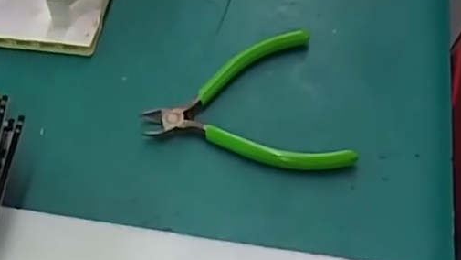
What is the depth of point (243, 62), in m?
0.34
